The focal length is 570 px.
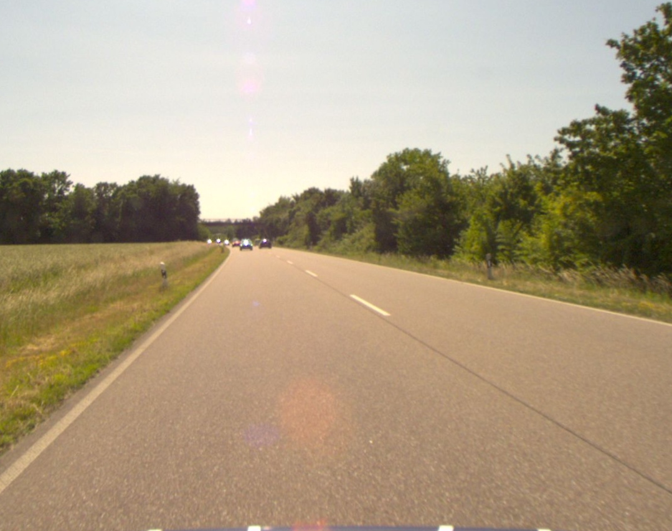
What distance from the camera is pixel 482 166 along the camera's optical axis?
43.4 metres

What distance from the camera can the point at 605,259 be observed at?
18.6 m

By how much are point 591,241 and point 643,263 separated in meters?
1.62

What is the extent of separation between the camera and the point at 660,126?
17136 millimetres

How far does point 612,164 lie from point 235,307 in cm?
1153

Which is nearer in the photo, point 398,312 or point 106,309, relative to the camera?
point 398,312

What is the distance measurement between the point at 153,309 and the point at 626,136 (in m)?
13.8

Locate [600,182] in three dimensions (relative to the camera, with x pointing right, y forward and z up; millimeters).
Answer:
(7630, 18225, 2493)

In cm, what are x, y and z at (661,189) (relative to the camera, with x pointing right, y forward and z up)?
(848, 1661, 207)

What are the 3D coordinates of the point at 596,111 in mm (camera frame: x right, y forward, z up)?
(6905, 16584, 4246)

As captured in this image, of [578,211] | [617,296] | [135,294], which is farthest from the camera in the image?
[578,211]

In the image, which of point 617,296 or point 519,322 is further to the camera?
point 617,296

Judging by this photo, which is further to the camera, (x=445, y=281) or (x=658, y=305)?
(x=445, y=281)

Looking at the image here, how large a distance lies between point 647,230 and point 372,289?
7739 mm

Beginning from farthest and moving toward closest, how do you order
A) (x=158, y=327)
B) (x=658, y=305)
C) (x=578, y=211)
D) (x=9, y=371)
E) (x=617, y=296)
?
(x=578, y=211) → (x=617, y=296) → (x=658, y=305) → (x=158, y=327) → (x=9, y=371)

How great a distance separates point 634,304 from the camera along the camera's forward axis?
46.3 feet

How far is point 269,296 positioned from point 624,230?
10883 millimetres

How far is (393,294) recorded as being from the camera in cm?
1601

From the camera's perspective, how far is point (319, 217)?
237 ft

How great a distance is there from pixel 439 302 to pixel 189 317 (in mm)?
5940

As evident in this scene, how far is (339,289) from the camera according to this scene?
17507 mm

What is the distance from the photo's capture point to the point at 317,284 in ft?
62.9

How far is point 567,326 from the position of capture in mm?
10466
